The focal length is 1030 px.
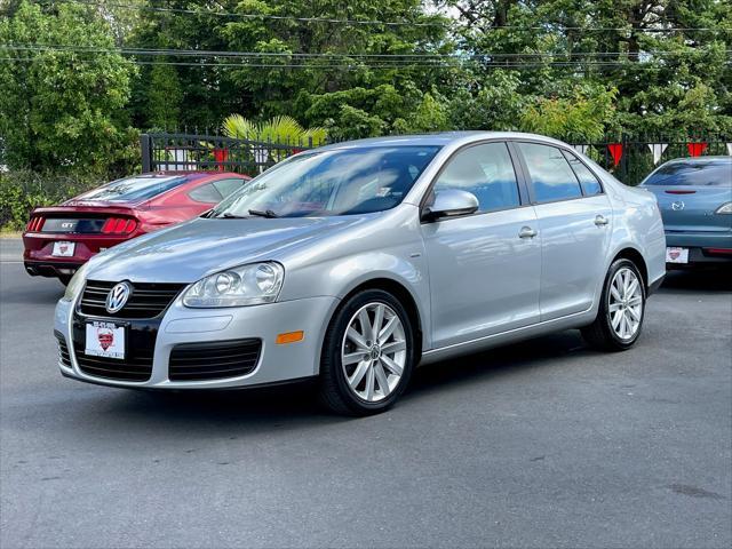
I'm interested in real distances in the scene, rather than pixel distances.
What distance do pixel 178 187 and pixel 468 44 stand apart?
3104 centimetres

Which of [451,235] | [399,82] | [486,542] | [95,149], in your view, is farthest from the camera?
[399,82]

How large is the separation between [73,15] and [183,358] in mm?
30995

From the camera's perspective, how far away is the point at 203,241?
19.6ft

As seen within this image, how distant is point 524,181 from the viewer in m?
7.11

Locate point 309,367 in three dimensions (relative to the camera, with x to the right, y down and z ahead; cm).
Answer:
(-31, 51, 560)

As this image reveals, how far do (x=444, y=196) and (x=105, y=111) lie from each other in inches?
1125

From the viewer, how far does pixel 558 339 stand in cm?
857

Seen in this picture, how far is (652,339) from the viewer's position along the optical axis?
28.0 feet

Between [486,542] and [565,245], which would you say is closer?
[486,542]

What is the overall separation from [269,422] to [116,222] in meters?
5.52

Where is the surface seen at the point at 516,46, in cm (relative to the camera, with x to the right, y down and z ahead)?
(573, -870, 3931)

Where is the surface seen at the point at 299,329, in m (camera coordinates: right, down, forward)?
(-0.36, 0.30, 5.53)

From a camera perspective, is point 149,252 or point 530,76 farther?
point 530,76

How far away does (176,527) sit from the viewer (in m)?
4.21

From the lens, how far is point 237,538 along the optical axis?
409 centimetres

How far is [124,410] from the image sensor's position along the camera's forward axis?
629 cm

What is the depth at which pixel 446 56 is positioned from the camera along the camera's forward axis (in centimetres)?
4012

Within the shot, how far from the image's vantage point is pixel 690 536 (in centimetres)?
409

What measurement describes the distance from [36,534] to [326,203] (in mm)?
2981

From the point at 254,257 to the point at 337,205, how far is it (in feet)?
3.32

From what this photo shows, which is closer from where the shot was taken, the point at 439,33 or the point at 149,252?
the point at 149,252

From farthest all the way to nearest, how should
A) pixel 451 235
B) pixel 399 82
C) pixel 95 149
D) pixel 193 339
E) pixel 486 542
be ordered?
pixel 399 82, pixel 95 149, pixel 451 235, pixel 193 339, pixel 486 542
